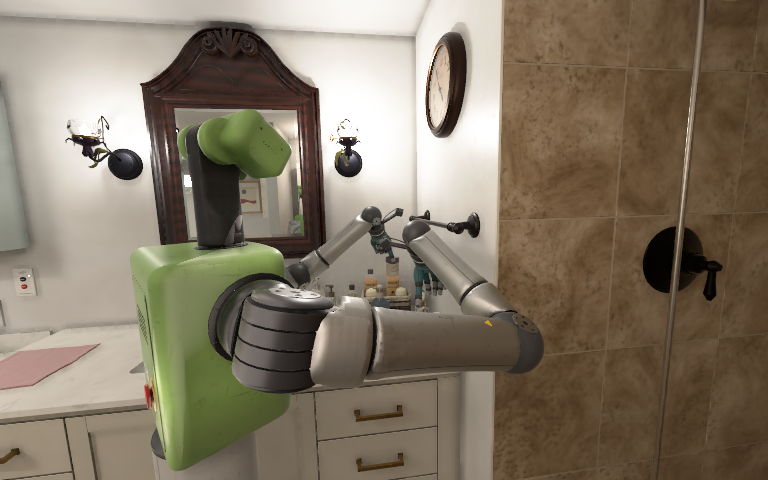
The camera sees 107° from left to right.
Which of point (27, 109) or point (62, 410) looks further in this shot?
point (27, 109)

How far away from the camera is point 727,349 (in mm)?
802

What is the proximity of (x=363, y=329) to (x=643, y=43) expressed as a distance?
89.9 centimetres

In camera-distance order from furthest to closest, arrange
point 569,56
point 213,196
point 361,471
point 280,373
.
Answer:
point 361,471 > point 569,56 > point 213,196 > point 280,373

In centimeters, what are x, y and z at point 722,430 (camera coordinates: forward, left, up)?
(83.6, -98.3, -55.3)

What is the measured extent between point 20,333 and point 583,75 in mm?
2244

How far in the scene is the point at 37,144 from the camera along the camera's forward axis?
1179mm

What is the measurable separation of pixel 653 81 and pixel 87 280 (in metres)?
2.10

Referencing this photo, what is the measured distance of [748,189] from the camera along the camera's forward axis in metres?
0.75

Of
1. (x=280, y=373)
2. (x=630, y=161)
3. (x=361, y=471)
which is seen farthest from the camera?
(x=361, y=471)

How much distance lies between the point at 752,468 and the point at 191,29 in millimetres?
2501

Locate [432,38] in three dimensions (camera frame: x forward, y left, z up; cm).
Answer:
(108.1, -18.2, 75.7)

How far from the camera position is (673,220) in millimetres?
730

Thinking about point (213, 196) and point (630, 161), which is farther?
point (630, 161)

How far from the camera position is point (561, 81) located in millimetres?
649

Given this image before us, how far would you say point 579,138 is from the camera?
2.202 ft

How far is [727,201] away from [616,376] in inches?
21.12

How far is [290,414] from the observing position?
876mm

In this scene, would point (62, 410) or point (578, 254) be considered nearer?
point (578, 254)

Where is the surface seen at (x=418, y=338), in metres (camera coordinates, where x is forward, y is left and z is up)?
(0.363, -0.043, -0.124)

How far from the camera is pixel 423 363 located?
1.198 feet

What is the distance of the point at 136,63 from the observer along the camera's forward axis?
3.906ft

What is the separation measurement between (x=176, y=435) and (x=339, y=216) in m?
1.08
